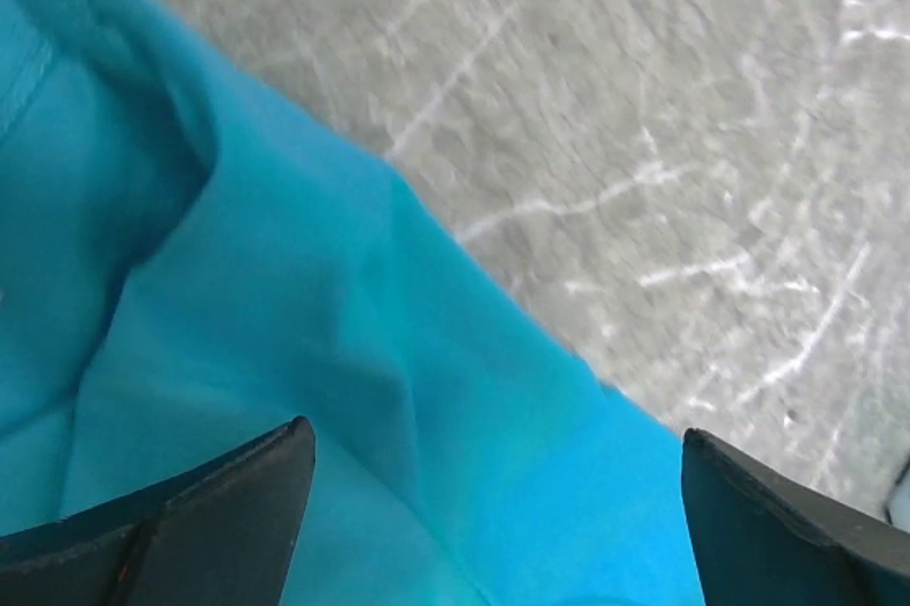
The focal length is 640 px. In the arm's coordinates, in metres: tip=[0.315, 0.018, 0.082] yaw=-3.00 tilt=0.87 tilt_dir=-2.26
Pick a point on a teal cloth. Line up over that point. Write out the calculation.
Teal cloth: at (219, 273)
Going straight down, the gripper lands at: (370, 371)
Gap right in the picture ≈ -0.038 m
Gap up in the picture ≈ 0.035 m
Picture right, in the arm's axes = (cos(yaw), sin(yaw)) = (cos(-3.00), sin(-3.00)) = (-0.990, -0.141)
Picture up, in the arm's axes = (-sin(yaw), cos(yaw)) = (0.141, -0.990)
Move = gap right × picture right + gap up × picture up = -0.038 × (-0.990, -0.141) + 0.035 × (0.141, -0.990) = (0.043, -0.029) m
New position = tip + move = (0.315, 0.018) + (0.043, -0.029) = (0.358, -0.011) m
Distance to move = √(0.043² + (-0.029)²) = 0.052 m
Lined up already (within 0.02 m)? 0.052 ≥ 0.02, so no
